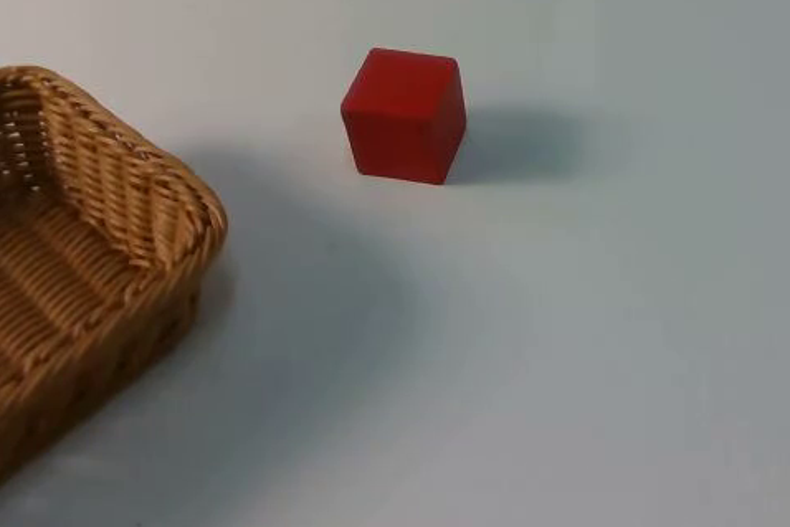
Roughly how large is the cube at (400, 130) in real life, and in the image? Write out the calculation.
True size ≈ 6.7 cm
Edges: (394, 177), (412, 51)
Size in pixels = √((412 - 394)² + (177 - 51)²) = 127 px
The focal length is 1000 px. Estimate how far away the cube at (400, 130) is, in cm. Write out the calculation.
Depth = focal length · true size / size in pixels = 1000 · 6.7 / 127 = 52.8 cm
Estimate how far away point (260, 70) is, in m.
0.608
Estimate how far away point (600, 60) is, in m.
0.595
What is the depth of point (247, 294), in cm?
49.6
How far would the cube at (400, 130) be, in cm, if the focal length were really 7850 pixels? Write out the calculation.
Depth = focal length · true size / size in pixels = 7850 · 6.7 / 127 = 414.1 cm
